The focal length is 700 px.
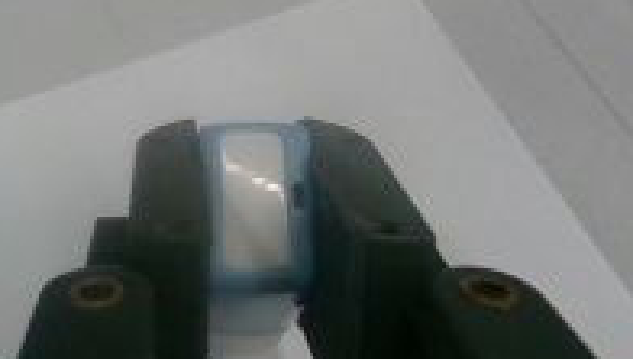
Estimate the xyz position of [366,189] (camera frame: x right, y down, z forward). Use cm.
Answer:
(0.6, 0.1, 8.7)

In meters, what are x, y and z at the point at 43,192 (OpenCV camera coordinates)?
(-0.055, 0.003, 0.135)

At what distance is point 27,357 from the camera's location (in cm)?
5.8

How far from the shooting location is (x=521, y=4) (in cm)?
17.6

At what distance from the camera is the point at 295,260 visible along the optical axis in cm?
8.9

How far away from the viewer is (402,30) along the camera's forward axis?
16.6 cm

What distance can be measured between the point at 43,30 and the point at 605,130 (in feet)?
0.41

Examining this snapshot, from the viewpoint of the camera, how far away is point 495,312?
0.07 m

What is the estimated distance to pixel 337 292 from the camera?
0.271 ft

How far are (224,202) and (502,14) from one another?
10.8 centimetres

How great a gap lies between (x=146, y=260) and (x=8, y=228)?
0.07 meters

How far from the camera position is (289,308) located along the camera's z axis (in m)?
0.09

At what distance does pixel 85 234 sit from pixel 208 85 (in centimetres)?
4.2

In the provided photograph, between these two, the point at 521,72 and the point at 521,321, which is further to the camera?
the point at 521,72

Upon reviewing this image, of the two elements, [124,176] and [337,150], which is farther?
[124,176]

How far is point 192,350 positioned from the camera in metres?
0.08
